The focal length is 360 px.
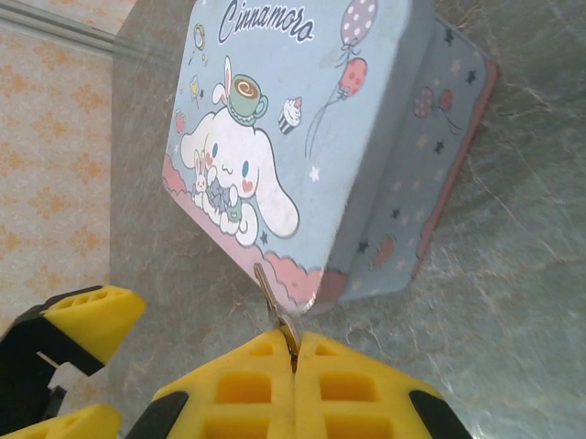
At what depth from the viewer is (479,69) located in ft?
0.483

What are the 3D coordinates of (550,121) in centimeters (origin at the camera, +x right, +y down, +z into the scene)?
(10.2, -3.8, 14.3)

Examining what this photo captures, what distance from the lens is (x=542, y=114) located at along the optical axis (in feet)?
0.476

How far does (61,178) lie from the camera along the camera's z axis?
26.37 inches

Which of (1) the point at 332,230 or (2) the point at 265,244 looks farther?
(2) the point at 265,244

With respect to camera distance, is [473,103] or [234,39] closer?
[473,103]

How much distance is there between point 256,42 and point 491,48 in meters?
0.108

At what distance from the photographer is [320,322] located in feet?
0.784

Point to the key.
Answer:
(273, 302)

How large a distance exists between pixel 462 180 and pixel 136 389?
54.1 cm

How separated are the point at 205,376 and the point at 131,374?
1.869 feet

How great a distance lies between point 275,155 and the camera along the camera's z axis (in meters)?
0.157

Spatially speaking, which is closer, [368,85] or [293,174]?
[368,85]

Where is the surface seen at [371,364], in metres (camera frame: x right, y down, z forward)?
(0.015, 0.030, 0.073)

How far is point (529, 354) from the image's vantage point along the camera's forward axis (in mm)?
146

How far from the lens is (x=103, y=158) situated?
0.719 metres

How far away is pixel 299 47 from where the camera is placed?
0.146 meters

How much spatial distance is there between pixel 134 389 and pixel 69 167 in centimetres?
42.8
